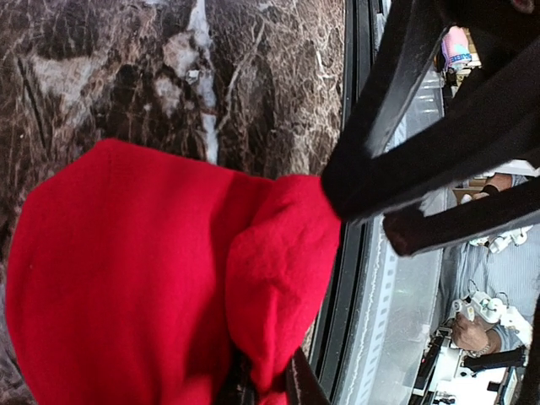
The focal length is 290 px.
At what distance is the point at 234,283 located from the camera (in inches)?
2.99

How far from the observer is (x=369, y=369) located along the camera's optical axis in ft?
0.66

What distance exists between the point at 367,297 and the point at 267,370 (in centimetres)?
13.4

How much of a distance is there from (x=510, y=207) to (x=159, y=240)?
9.4 cm

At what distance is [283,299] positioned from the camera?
0.241 ft

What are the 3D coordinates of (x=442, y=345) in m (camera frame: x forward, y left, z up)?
(0.657, -0.518, -0.410)

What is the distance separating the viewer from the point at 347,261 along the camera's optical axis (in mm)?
158

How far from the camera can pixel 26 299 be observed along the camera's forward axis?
4.1 centimetres

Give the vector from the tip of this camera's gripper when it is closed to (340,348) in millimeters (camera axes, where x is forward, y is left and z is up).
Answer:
(70, -46, -38)

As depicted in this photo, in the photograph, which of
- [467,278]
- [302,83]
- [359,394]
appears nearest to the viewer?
[302,83]

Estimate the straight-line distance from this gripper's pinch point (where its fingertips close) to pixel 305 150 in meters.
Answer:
0.08

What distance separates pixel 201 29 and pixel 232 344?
0.10 metres

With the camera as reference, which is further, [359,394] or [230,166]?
[359,394]

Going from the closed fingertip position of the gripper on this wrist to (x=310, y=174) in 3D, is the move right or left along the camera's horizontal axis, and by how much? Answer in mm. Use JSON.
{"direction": "right", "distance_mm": 18}

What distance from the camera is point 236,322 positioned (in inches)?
2.92

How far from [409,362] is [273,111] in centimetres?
43.8

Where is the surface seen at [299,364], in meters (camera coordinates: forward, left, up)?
(0.073, -0.010, -0.045)

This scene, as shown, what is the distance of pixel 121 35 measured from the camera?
0.197ft

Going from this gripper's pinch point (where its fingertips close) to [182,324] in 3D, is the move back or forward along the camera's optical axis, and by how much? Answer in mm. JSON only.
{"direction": "back", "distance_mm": 20}

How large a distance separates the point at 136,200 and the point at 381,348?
24.4 cm

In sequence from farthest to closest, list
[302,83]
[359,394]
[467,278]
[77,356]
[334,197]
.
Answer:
[467,278] → [359,394] → [302,83] → [334,197] → [77,356]

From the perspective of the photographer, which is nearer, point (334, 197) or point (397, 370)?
point (334, 197)

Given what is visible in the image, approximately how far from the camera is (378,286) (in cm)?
19.3

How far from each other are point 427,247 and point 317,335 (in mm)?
85

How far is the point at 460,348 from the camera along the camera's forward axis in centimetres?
63.0

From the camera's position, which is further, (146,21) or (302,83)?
(302,83)

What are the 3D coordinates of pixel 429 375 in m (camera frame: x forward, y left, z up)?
(0.494, -0.370, -0.382)
